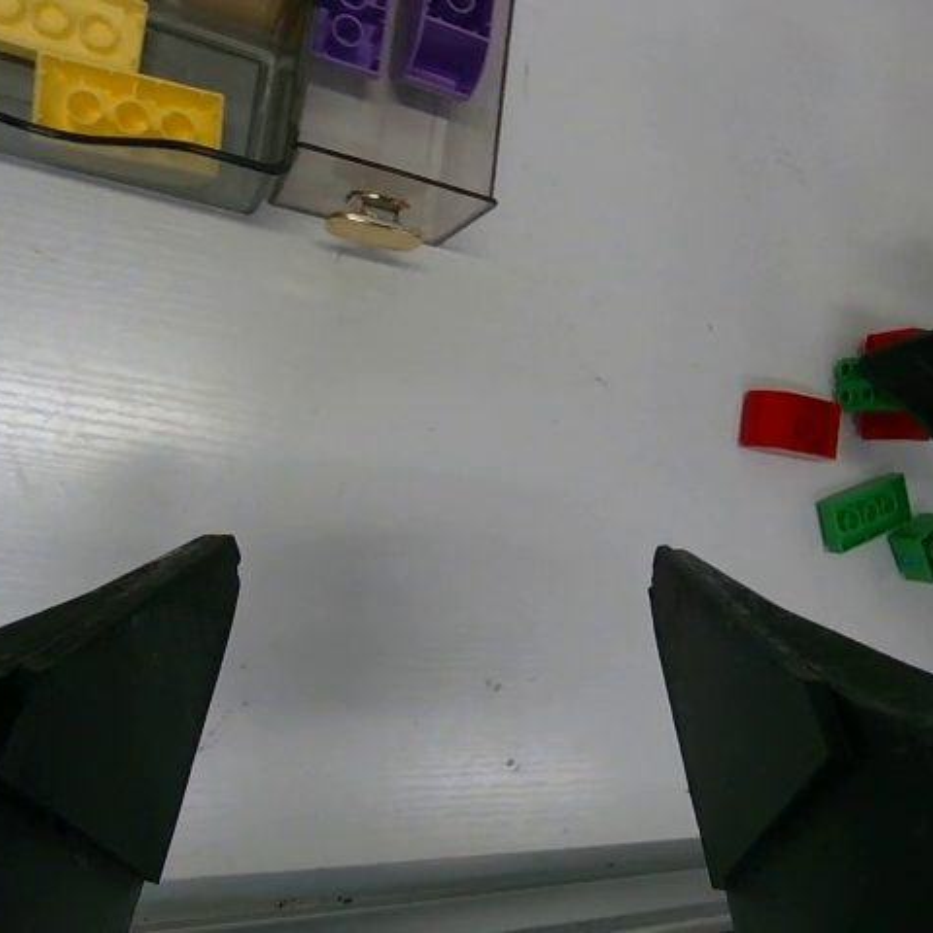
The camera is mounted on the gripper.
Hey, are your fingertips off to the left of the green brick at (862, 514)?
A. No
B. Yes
B
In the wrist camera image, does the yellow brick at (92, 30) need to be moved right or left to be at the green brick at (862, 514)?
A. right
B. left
A
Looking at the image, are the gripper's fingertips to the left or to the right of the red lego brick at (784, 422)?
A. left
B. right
A
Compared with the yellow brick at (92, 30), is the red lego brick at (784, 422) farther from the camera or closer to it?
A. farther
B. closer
A
